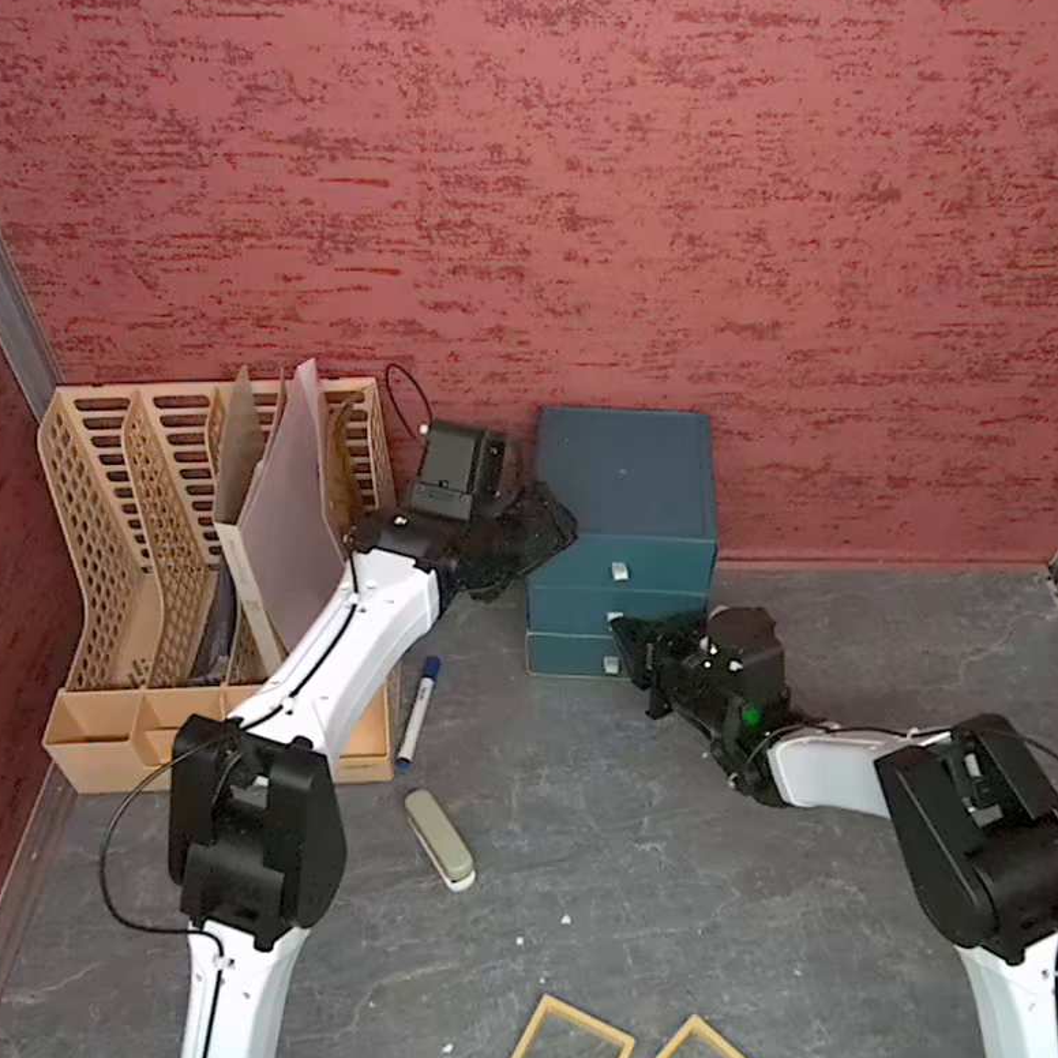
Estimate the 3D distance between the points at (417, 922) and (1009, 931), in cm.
53.7
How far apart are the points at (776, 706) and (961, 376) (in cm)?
46.7
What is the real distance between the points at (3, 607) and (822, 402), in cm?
89.2
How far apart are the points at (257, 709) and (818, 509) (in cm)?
82.1
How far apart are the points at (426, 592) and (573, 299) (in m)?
0.443
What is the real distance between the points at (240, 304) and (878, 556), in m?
0.817
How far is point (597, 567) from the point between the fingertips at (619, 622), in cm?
8.1
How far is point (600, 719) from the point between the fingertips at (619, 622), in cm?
12.1
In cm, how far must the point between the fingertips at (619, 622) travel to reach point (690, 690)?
14.5
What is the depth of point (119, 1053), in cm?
85.7
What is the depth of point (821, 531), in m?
1.235
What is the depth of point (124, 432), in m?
0.976
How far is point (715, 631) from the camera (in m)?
0.845
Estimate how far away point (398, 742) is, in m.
1.050
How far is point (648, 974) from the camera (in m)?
0.909
